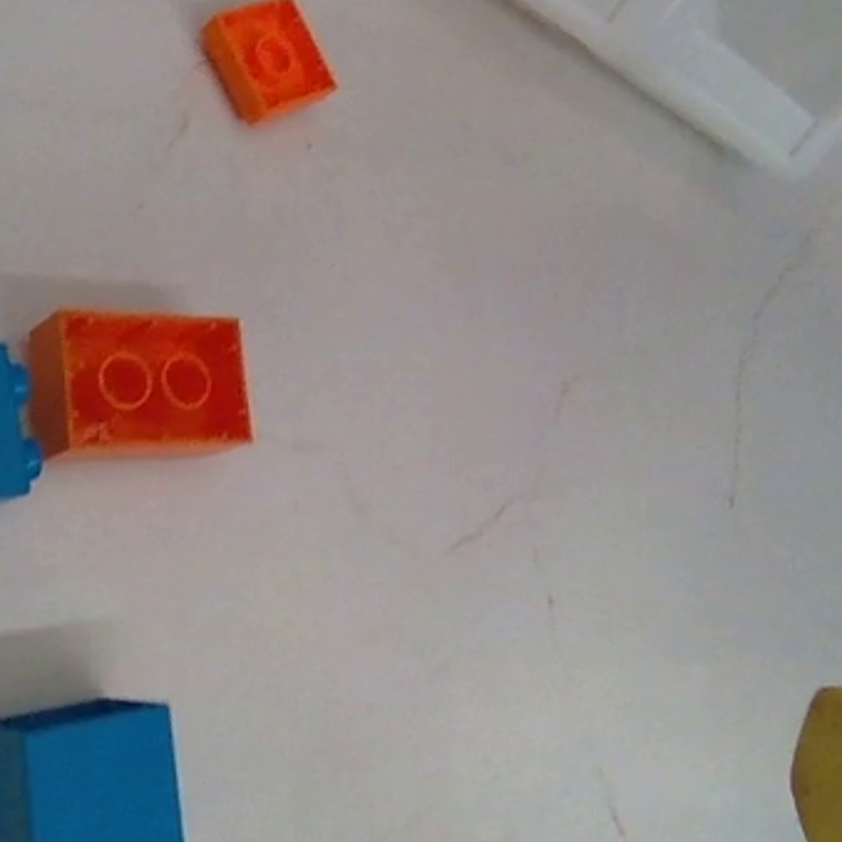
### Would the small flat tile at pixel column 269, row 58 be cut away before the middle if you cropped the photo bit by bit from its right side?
No.

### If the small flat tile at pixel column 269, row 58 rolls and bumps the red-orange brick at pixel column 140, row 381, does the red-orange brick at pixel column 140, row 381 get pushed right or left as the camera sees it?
Left.

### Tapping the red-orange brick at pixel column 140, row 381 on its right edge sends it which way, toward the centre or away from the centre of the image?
Away from the centre.

